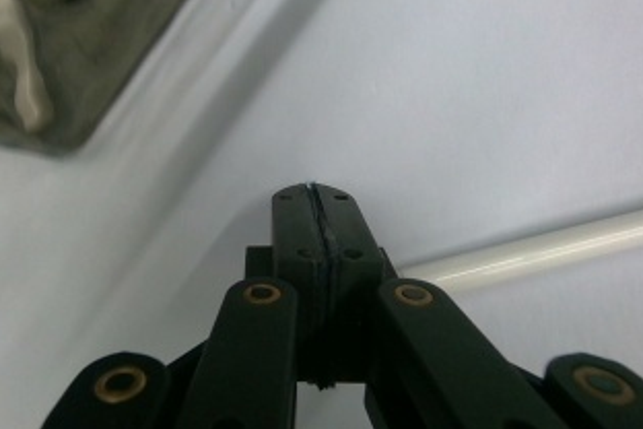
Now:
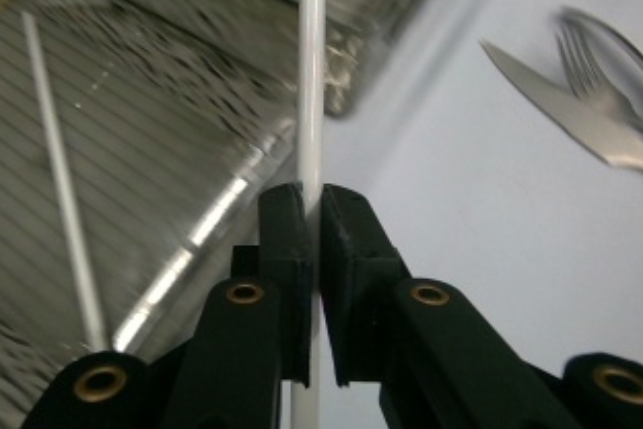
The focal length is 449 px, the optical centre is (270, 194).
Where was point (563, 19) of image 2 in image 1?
out of view
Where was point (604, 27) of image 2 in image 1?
out of view
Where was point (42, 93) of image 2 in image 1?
out of view
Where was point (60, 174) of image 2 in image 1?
out of view
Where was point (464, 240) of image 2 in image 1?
out of view
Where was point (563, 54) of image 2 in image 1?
out of view
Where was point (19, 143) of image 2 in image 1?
out of view
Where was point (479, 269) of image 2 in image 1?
out of view
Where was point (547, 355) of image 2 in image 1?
out of view
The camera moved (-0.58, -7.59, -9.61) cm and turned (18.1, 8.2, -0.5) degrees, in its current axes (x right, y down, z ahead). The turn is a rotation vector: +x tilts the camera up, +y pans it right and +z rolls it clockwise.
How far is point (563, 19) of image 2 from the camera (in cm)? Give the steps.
Match in image 1: out of view, so can't triangulate
Depth ≈ 27.1 cm
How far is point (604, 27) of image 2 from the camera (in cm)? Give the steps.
Match in image 1: out of view, so can't triangulate
Depth ≈ 26.7 cm
